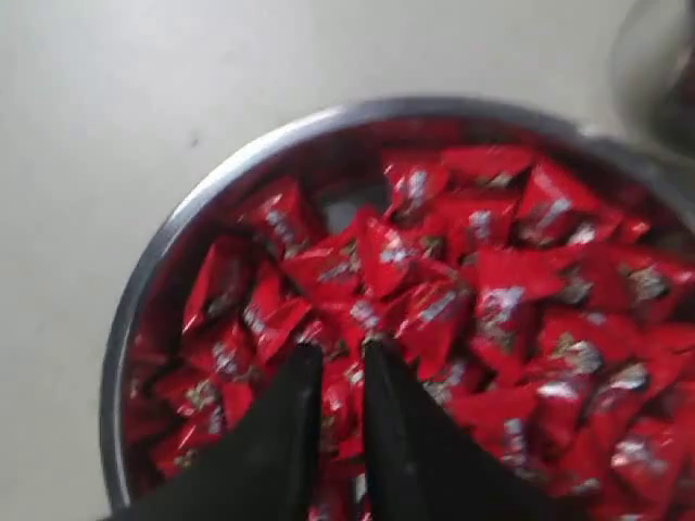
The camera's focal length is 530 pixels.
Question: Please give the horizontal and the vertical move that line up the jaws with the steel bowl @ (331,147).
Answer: Move 4 mm left and 34 mm up.

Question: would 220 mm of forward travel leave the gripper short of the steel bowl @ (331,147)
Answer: No.

